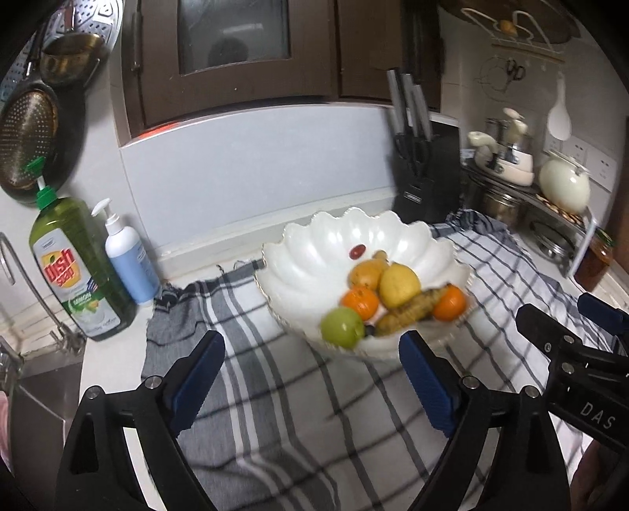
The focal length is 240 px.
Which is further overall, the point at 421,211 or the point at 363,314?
the point at 421,211

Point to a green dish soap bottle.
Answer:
[75,267]

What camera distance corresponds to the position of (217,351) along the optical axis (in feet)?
0.319

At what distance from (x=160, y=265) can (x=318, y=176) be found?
0.332m

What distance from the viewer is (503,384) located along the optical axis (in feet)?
0.667

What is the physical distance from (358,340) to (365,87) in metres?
0.511

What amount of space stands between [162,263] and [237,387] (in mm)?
264

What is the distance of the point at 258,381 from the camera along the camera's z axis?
0.246 meters

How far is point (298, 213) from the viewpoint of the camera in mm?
451

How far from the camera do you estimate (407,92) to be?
0.305 metres

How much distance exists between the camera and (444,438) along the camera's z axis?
0.571 ft

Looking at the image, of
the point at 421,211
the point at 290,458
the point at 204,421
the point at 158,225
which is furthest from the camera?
the point at 421,211

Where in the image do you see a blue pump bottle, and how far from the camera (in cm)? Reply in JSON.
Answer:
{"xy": [129, 263], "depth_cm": 28.1}

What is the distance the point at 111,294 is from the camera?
10.42 inches

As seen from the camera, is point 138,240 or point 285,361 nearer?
point 285,361

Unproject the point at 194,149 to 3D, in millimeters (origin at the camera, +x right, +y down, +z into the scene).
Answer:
(-179, -181, 308)

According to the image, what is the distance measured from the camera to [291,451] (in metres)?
0.181

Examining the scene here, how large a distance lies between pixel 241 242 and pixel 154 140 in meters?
0.236

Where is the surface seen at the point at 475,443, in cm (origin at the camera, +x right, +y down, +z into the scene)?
(4.3, 4.7, 3.9)
